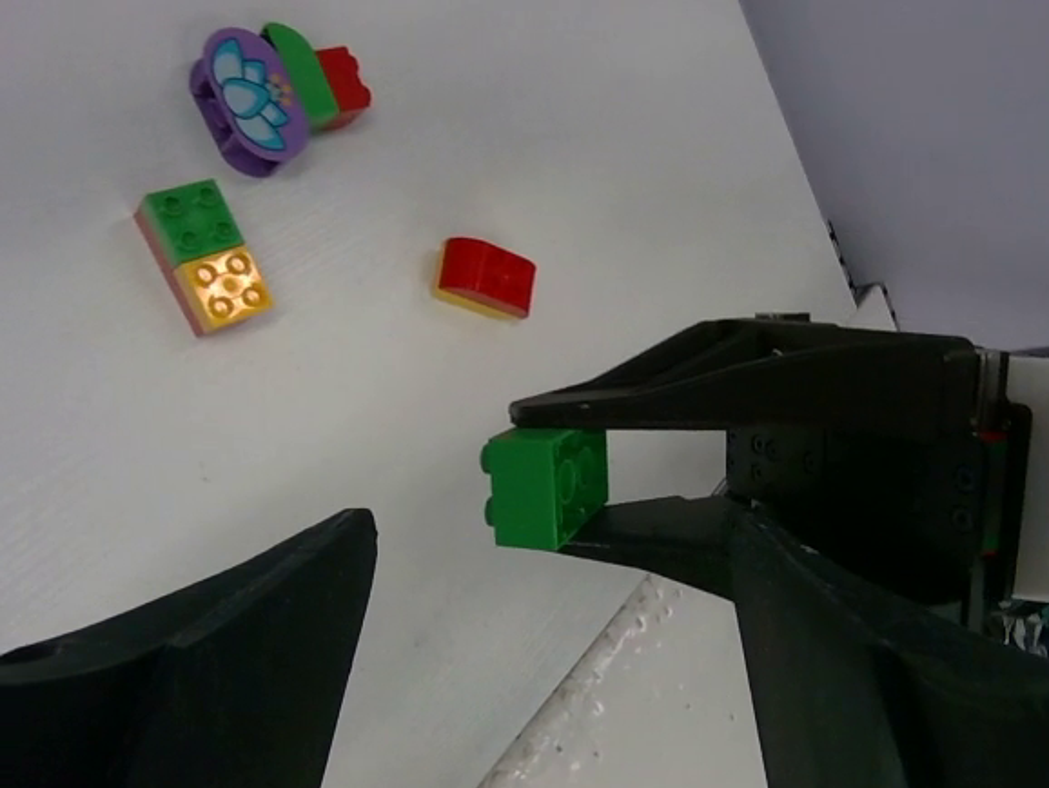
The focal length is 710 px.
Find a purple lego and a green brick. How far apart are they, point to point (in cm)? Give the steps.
Purple lego: pixel (240, 82), depth ~ 33.7 cm
Green brick: pixel (550, 472), depth ~ 19.1 cm
Offset across the image ~ 23.8 cm
Depth offset = 33.7 - 19.1 = 14.6 cm
Total distance = sqrt(offset across the image**2 + depth offset**2) = sqrt(23.8**2 + 14.6**2) = 27.9 cm
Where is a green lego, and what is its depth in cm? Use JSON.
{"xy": [293, 46], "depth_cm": 35.2}
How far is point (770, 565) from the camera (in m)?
0.12
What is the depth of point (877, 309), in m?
0.77
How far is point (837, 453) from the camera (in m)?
0.20
